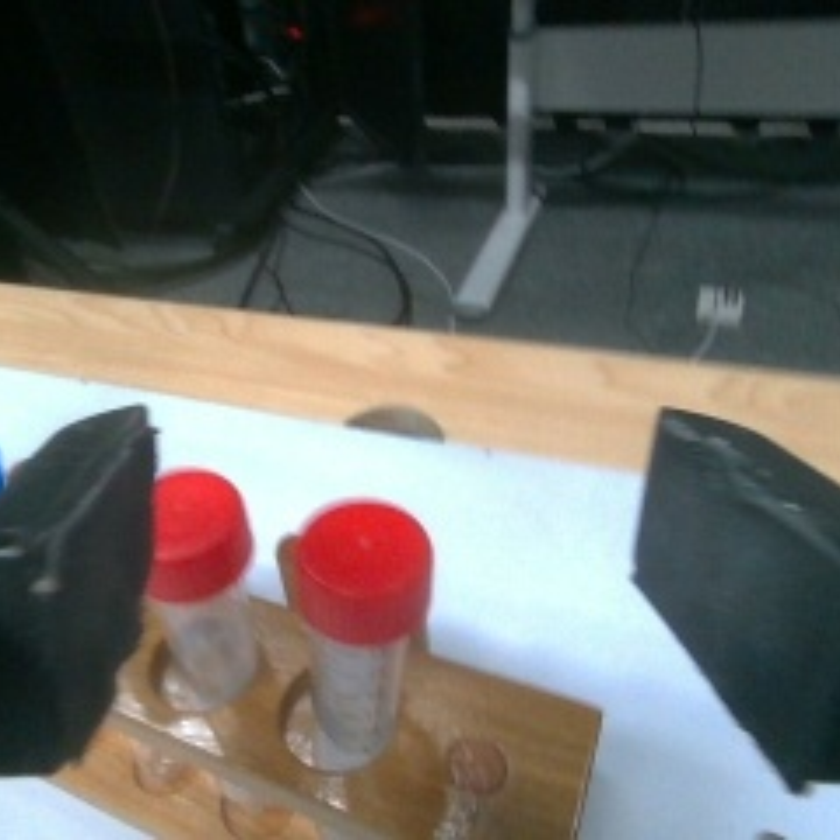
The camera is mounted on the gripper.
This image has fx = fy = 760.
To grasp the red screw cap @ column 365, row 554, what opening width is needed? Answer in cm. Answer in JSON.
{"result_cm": 1.9}
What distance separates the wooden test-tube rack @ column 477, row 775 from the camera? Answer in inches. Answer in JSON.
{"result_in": 5.2}
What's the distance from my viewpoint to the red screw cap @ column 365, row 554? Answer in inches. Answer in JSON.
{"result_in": 4.5}
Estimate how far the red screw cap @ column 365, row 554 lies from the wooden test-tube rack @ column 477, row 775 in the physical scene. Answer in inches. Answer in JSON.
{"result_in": 2.0}
